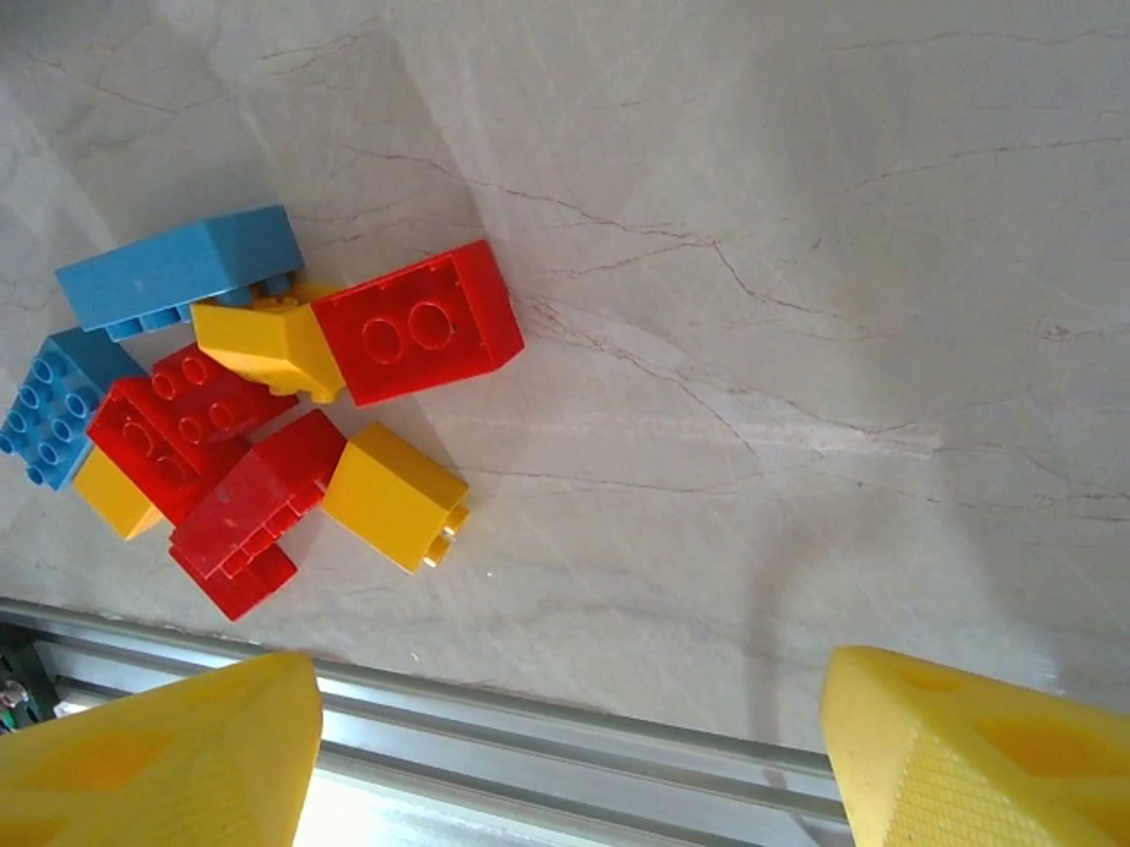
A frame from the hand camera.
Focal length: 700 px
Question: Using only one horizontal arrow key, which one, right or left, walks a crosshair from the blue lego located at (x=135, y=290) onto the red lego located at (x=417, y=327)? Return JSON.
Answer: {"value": "right"}

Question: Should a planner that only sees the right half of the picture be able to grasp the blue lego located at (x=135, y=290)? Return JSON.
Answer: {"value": "no"}

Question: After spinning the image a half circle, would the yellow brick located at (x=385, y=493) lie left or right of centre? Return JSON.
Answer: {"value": "right"}

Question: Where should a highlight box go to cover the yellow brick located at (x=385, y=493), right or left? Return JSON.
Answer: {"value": "left"}

